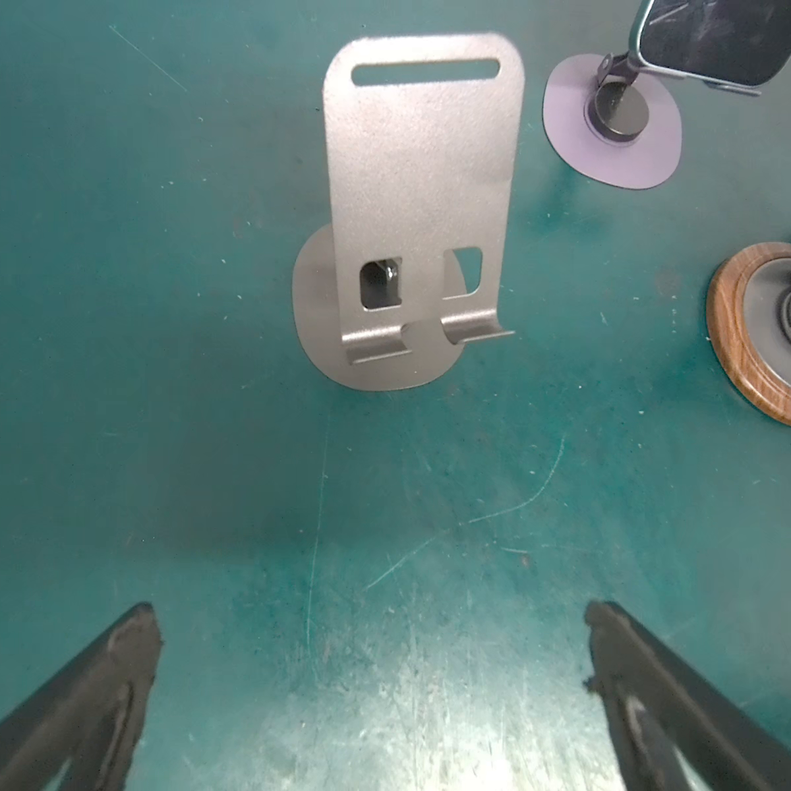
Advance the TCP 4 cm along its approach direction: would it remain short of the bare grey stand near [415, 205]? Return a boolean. true
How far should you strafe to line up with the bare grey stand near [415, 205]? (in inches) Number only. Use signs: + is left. -0.6
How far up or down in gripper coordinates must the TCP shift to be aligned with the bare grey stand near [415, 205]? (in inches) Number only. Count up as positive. 2.9
